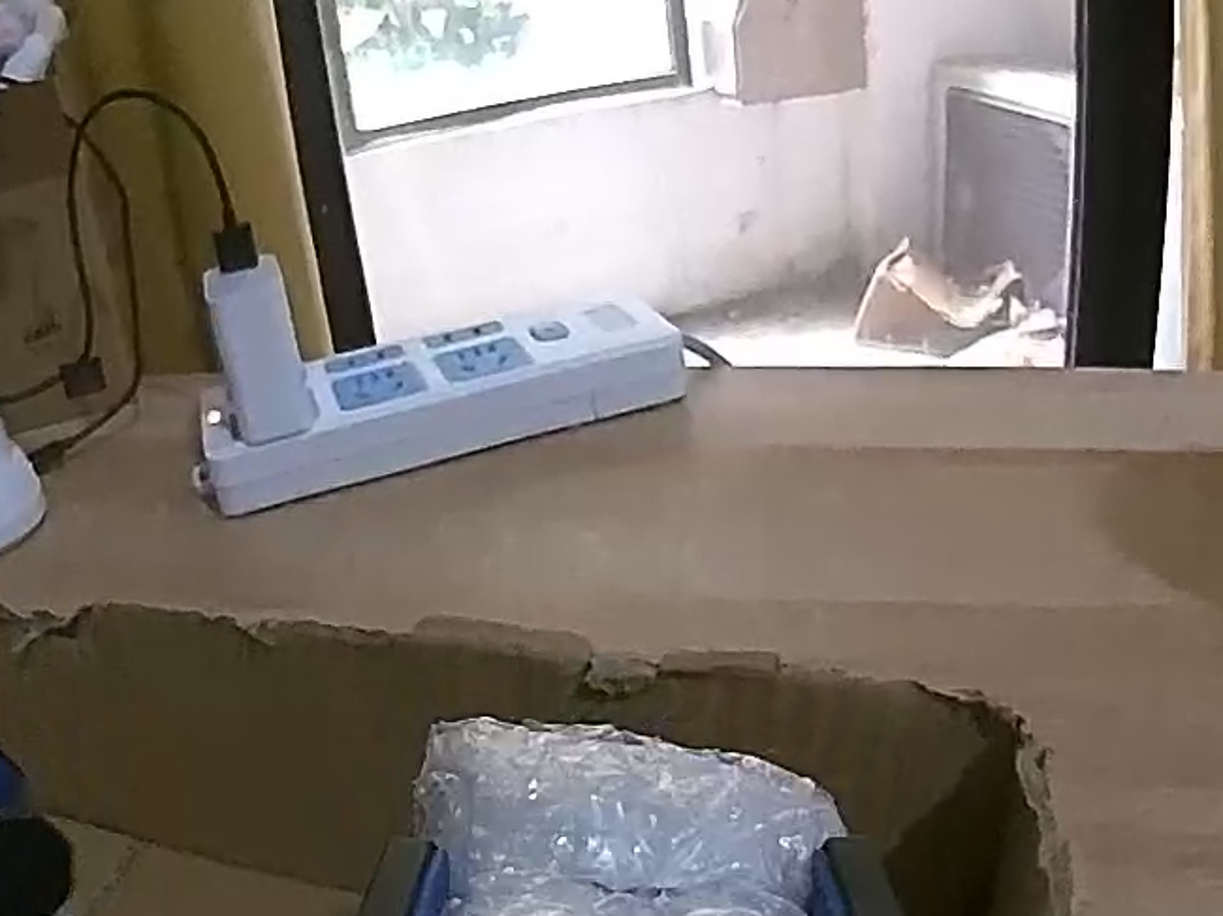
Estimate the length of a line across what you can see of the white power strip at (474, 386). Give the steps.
Real span ≈ 18.6 cm
Opposite edges: (201, 458), (676, 333)
Span in the image = √((676 - 201)² + (458 - 333)²) = 491 px
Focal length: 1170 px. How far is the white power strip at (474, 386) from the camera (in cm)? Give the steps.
Distance = focal length · real span / span in the image = 1170 · 18.6 / 491 = 44.3 cm
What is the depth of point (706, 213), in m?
2.41
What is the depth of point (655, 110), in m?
2.27
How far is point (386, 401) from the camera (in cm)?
42.0
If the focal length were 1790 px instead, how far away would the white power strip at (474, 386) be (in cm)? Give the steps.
Distance = focal length · real span / span in the image = 1790 · 18.6 / 491 = 67.8 cm
